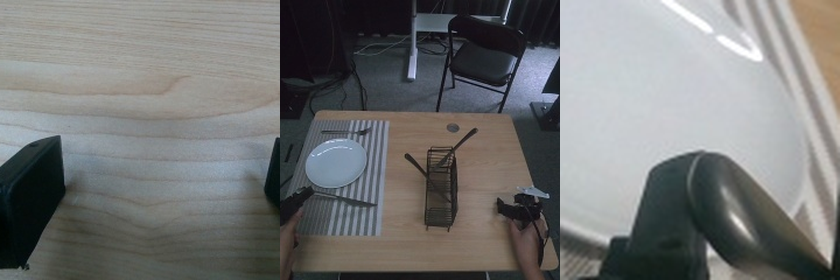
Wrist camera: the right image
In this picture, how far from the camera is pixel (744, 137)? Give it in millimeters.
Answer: ~295 mm.
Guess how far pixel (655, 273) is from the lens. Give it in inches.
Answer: ~3.0 in.
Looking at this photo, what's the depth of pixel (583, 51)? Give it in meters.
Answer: ~0.280 m.
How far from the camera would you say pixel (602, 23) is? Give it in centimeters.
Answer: ~30.2 cm.
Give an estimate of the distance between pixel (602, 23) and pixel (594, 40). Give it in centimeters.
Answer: ~1.6 cm.
